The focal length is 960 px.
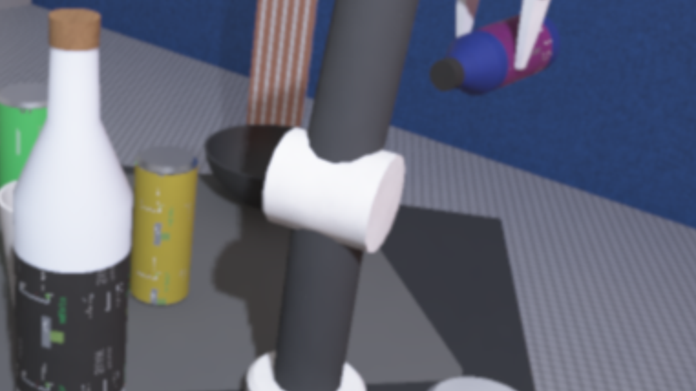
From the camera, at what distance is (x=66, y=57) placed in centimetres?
53.8

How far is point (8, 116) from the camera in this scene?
89.2 cm

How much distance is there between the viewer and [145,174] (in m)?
0.771

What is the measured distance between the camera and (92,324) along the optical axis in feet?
1.950

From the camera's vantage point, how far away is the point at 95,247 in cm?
57.2

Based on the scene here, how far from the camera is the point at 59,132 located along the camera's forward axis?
554 mm
